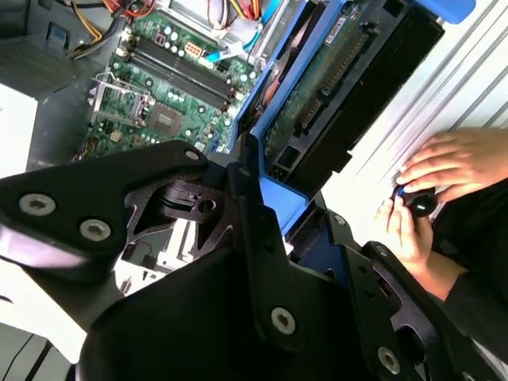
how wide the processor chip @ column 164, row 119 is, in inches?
1.6 inches

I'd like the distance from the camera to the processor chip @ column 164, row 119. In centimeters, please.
43.4 centimeters

